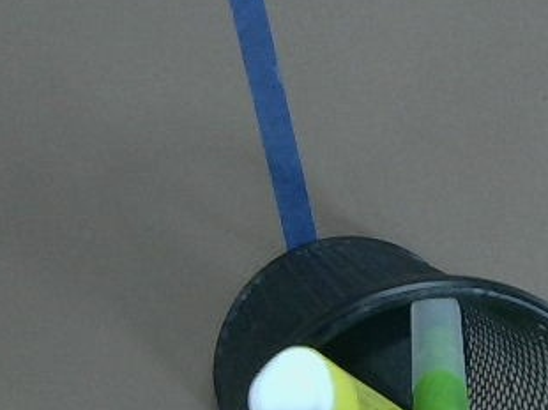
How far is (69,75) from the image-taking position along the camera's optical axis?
243 mm

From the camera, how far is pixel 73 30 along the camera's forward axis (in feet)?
0.794

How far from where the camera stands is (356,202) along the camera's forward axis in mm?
255

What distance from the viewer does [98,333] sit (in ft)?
0.820

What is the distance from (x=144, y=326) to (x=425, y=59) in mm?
119

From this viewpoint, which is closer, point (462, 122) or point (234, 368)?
point (234, 368)

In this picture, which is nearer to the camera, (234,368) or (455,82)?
(234,368)

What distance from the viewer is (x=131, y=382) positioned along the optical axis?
25.2 centimetres

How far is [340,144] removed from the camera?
0.253 m

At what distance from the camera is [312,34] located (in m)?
0.249

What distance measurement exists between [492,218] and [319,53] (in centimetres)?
7.7

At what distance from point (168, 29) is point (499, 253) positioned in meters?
0.125

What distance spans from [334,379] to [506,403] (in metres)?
0.098

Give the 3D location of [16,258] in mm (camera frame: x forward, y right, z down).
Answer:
(246, -73, 16)

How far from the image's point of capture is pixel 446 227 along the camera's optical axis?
25.9 cm

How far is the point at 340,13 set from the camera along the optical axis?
250 millimetres

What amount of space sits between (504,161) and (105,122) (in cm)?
12.4

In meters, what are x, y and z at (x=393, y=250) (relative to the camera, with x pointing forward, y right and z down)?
(0.249, 0.037, 0.014)

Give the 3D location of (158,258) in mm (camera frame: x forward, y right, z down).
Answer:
(250, -34, 16)
